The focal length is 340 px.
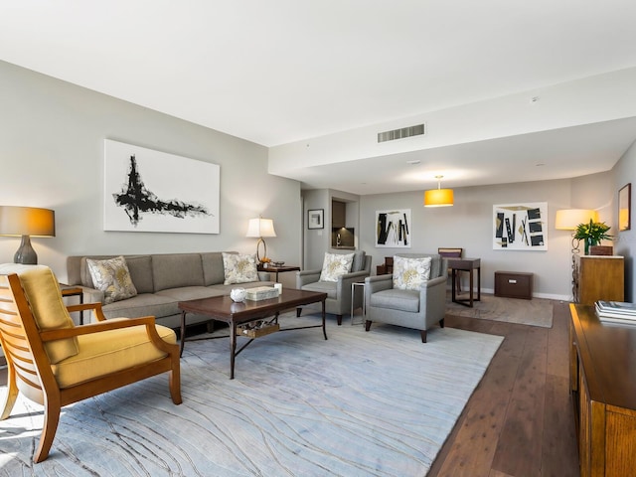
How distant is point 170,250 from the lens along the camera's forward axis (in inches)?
176

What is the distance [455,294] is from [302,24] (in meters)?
5.24

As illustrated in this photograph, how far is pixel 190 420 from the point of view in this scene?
2029 mm

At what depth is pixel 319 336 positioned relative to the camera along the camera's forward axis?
3.76 metres

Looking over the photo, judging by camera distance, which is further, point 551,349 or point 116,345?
point 551,349

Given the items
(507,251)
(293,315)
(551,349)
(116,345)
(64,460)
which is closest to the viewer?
(64,460)

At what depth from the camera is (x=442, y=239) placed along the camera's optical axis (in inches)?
295

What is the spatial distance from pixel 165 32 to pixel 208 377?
2654mm

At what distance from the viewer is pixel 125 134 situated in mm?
3980

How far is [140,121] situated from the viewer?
4113 mm

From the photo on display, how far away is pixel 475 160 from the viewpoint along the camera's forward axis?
185 inches

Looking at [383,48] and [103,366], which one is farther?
[383,48]

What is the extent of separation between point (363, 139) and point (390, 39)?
1.98 m

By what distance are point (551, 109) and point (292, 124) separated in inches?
115

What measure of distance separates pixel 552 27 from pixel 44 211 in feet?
14.1

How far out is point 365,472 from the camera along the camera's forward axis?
1.60 m

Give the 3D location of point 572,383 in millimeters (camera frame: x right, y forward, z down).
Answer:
(1694, 2283, 961)

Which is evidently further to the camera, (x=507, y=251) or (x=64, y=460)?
(x=507, y=251)

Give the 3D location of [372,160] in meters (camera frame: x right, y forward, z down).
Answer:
(0.75, 4.79, -1.09)

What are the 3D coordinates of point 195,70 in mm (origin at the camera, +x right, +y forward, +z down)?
(-1137, 3184, -1561)

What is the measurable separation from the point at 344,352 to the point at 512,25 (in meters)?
2.97

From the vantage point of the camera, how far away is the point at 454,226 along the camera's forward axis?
7375mm

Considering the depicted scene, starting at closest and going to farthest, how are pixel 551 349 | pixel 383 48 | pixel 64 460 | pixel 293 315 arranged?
pixel 64 460
pixel 383 48
pixel 551 349
pixel 293 315
